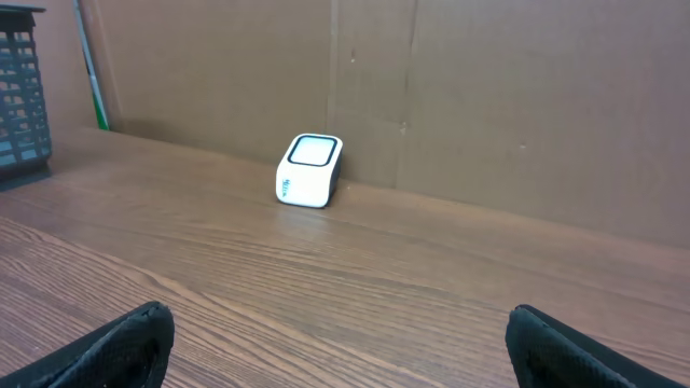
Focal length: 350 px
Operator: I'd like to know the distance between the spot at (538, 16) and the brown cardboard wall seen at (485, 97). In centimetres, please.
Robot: 12.3 cm or so.
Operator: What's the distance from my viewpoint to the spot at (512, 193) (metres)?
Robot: About 0.573 m from the camera.
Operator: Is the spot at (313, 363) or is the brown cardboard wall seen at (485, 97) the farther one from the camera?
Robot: Looks like the brown cardboard wall seen at (485, 97).
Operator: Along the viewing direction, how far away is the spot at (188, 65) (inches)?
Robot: Somewhere near 30.2 in.
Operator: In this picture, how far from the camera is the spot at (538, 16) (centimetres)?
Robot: Somewhere near 47.5 cm.
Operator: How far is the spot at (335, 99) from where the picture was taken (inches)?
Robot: Maybe 25.3 in.
